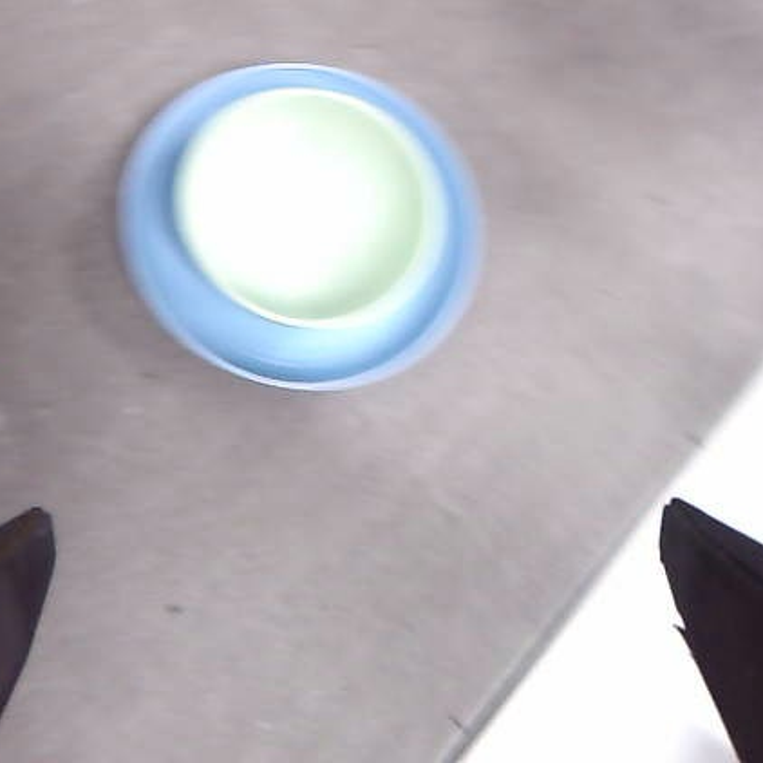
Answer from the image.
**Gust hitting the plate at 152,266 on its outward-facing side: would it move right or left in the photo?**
right

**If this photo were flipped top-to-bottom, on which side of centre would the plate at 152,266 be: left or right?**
left

